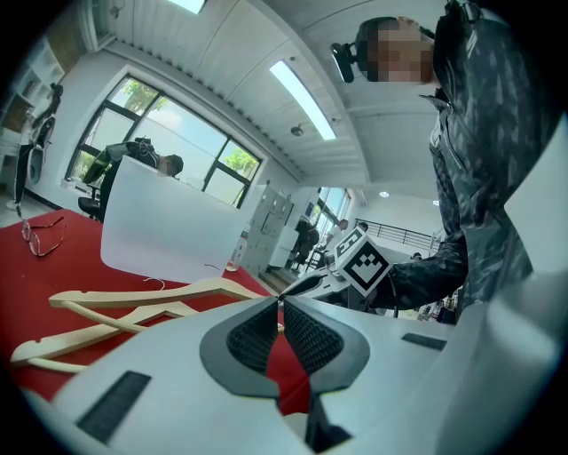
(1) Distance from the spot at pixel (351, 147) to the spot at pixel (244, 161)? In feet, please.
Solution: 7.7
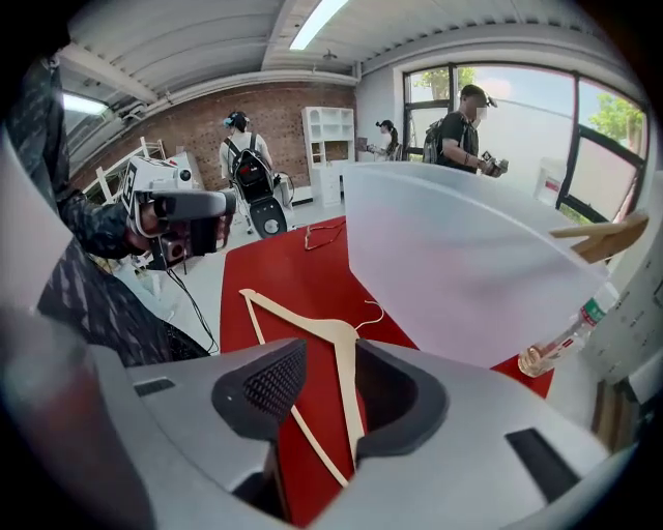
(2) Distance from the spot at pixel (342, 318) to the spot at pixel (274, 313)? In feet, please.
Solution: 0.4
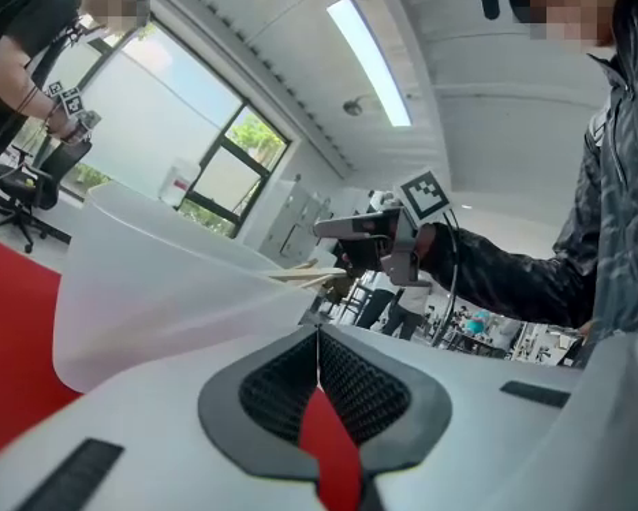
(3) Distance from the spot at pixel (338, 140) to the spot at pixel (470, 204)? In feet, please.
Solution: 7.3
